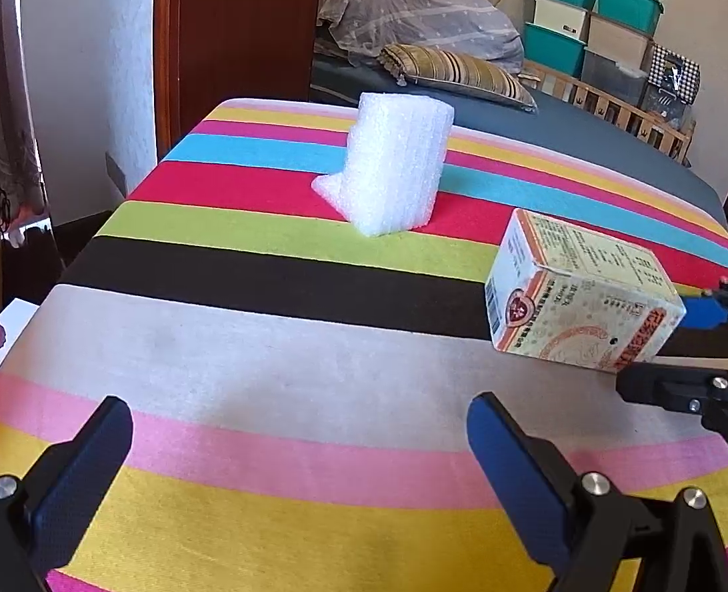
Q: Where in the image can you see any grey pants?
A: No grey pants visible
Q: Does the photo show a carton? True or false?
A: True
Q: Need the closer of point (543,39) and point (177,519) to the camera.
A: Point (177,519)
